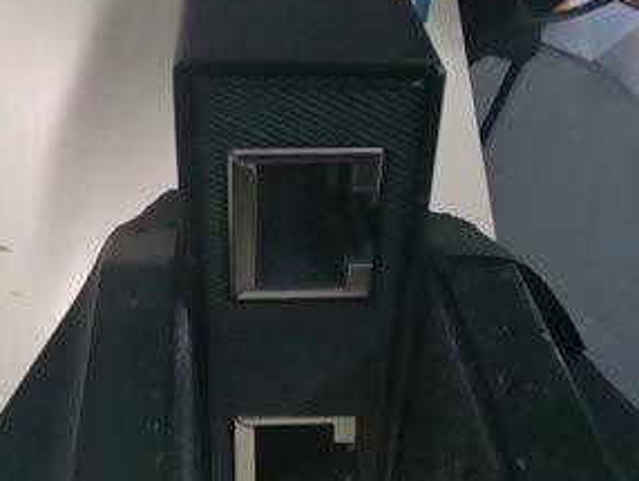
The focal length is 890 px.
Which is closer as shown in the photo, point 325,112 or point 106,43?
point 325,112

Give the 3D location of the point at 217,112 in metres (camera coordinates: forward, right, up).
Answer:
(0.070, -0.008, 0.010)

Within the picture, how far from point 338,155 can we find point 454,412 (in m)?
0.022

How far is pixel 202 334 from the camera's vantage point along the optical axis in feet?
0.260

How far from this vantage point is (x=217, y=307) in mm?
78

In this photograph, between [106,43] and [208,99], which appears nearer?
[208,99]

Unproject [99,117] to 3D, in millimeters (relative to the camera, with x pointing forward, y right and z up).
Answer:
(261, -66, 37)

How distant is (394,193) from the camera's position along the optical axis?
0.246 feet

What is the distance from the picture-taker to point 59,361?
0.070 m

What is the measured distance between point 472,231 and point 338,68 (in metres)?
0.025

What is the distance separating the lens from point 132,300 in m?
0.074

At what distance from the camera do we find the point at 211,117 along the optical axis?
70mm

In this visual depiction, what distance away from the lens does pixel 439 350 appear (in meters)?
0.075

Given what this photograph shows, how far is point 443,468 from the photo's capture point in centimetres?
7.4

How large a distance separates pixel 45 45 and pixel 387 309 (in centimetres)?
22.0

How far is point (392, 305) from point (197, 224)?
1.8 cm

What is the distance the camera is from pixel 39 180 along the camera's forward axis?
0.234 metres

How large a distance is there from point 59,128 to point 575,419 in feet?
0.688

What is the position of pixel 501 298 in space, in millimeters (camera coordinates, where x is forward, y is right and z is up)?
(76, 15, -5)
